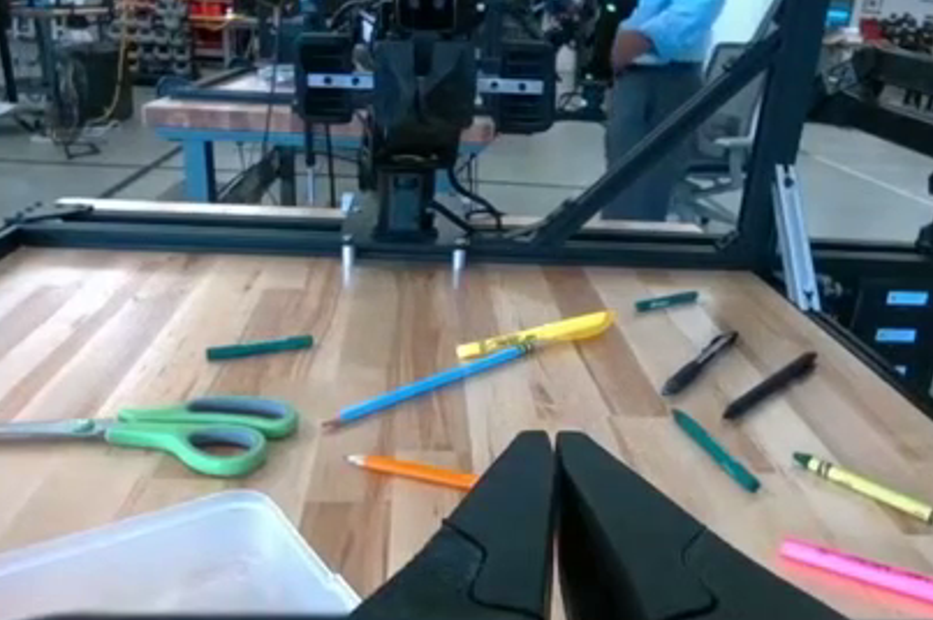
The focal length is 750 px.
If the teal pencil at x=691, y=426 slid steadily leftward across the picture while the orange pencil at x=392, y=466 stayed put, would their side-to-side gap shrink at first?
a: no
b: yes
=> b: yes
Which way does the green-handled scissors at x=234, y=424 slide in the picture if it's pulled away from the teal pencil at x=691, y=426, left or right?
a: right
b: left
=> b: left
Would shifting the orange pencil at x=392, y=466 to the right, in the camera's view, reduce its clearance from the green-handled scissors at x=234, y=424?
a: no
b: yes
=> a: no
